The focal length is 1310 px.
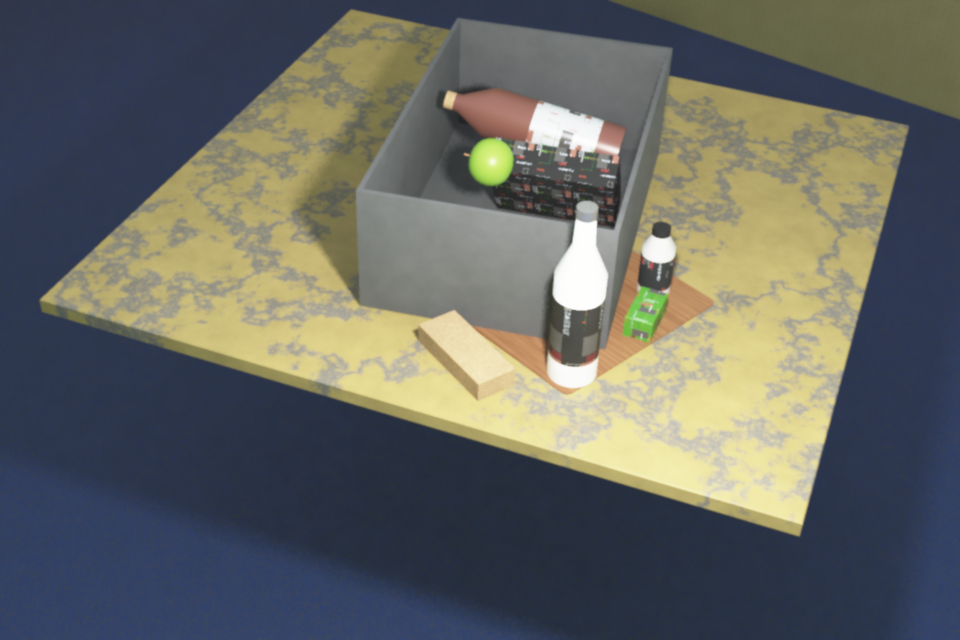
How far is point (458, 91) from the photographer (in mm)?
2503

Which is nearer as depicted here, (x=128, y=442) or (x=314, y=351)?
(x=314, y=351)

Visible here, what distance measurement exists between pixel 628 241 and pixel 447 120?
51.4cm

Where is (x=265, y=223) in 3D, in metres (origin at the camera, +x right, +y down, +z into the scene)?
(-0.373, -0.168, 2.281)

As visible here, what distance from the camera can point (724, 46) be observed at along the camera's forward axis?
4.64 metres

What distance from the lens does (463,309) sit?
6.759 feet

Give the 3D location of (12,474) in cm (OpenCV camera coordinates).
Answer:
(-104.9, 34.7, 294.2)

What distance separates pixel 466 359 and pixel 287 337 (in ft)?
0.96

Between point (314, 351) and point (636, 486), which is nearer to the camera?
point (636, 486)

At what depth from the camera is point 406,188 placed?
7.343 feet

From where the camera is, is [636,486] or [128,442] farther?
[128,442]

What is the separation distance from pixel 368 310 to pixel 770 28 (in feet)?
9.51

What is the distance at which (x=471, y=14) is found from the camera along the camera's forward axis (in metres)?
4.78

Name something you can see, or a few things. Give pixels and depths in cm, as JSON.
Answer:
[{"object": "bottle", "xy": [577, 305], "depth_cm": 187.1}]

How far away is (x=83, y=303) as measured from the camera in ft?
6.87

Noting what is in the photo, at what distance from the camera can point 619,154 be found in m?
2.48

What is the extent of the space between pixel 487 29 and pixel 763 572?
4.189 feet

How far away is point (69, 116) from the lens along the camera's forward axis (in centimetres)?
414.6
